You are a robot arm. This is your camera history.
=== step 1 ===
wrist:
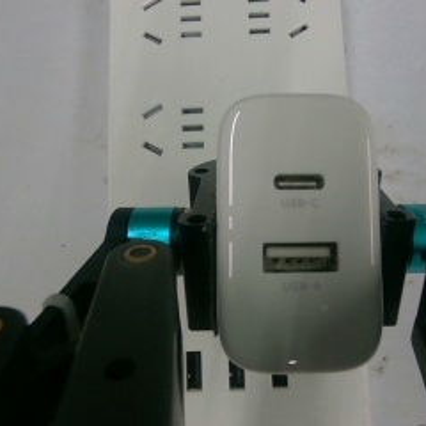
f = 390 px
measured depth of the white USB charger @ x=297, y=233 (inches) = 3.2
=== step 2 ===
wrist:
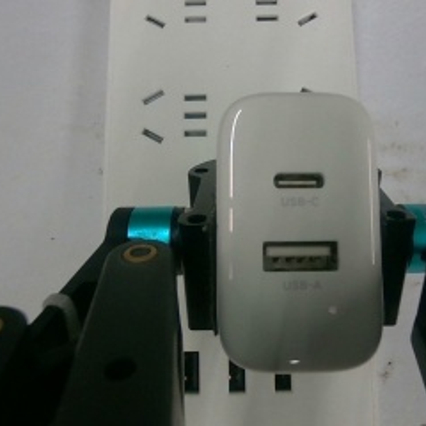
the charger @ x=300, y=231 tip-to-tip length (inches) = 2.3
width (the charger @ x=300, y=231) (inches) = 1.3
